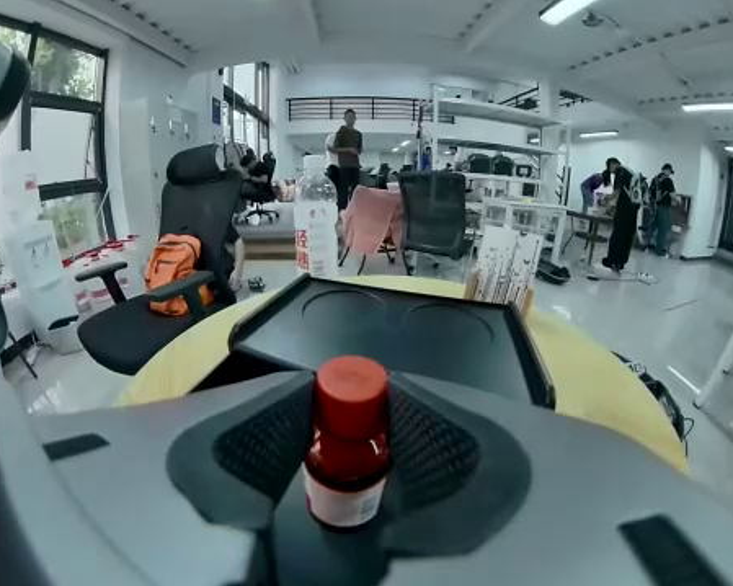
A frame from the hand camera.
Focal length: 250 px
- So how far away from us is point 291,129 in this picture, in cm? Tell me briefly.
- From the viewpoint of this photo, point 291,129 is 442.9 cm away.
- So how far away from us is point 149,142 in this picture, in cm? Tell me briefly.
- From the viewpoint of this photo, point 149,142 is 155.3 cm away.
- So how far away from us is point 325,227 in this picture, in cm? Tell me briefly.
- From the viewpoint of this photo, point 325,227 is 31.6 cm away.
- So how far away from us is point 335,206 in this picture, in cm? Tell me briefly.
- From the viewpoint of this photo, point 335,206 is 32.2 cm away.
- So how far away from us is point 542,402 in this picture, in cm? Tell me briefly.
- From the viewpoint of this photo, point 542,402 is 13.7 cm away.
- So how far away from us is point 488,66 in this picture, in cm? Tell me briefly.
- From the viewpoint of this photo, point 488,66 is 225.3 cm away.
